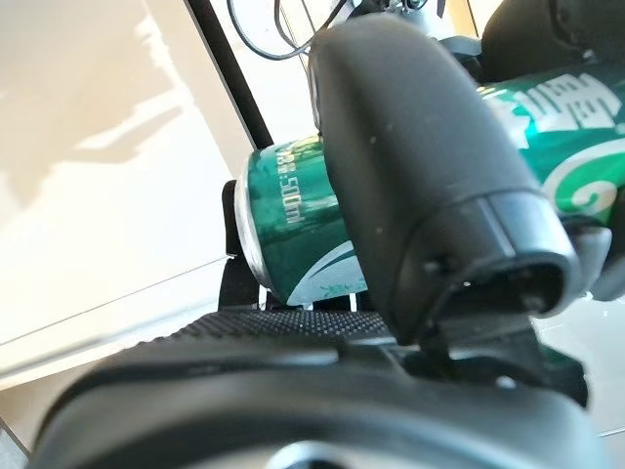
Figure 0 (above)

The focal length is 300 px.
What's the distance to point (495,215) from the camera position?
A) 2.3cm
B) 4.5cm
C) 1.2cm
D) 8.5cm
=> B)
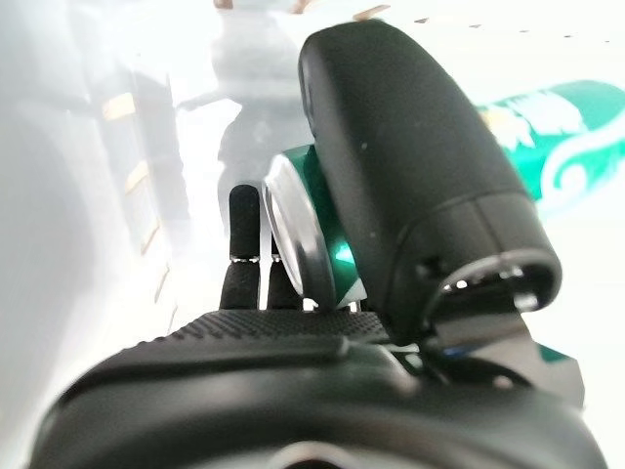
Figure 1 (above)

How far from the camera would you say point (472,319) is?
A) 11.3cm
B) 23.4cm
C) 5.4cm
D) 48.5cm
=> C)
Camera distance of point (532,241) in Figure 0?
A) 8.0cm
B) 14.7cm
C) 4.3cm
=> C)
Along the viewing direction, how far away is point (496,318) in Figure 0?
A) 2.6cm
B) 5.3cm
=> B)
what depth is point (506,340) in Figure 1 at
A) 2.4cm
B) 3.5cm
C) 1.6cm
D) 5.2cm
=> D)
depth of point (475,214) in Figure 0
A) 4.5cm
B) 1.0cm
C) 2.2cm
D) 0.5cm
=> A)
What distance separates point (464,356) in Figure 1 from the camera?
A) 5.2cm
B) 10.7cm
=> A)
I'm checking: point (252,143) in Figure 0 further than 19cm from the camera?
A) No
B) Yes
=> B)
